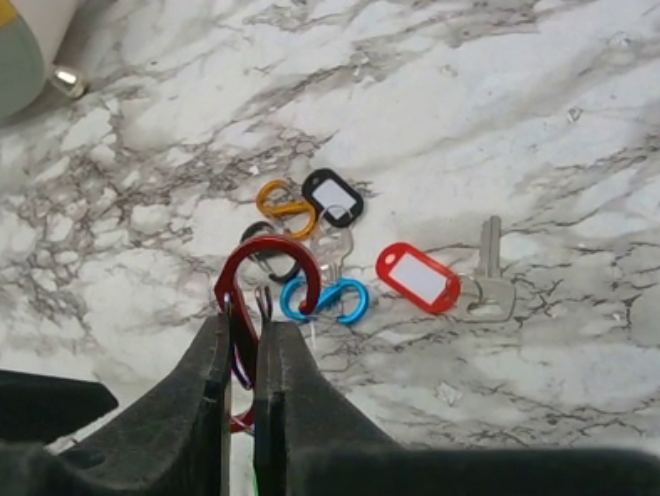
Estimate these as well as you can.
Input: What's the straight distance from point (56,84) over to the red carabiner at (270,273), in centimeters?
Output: 31.9 centimetres
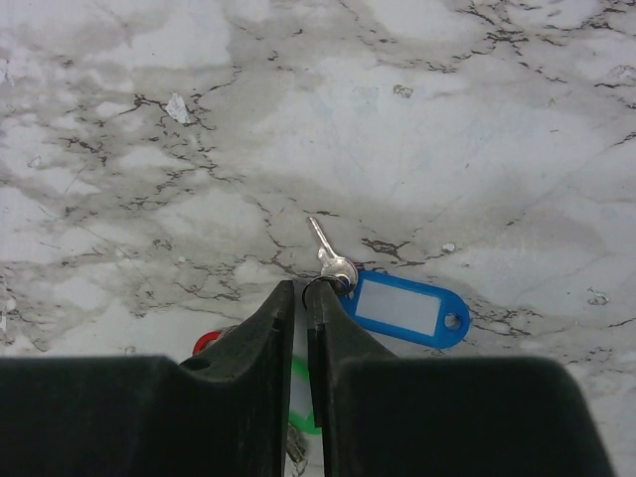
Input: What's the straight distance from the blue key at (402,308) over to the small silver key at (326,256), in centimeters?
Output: 3.5 centimetres
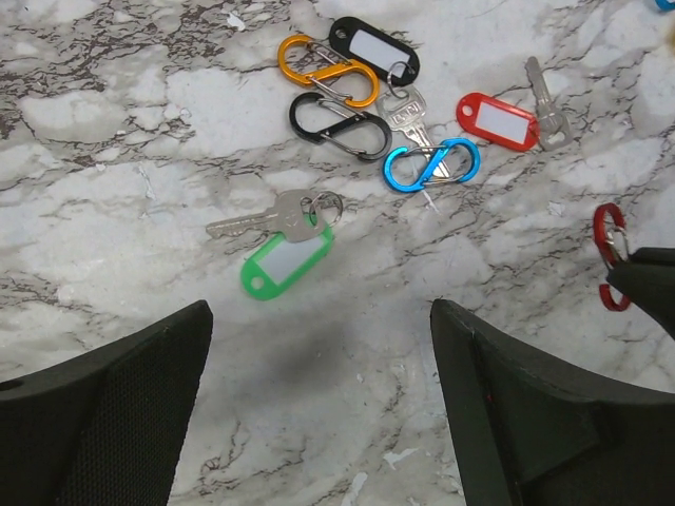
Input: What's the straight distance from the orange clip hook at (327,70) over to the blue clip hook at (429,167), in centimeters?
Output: 6.8 centimetres
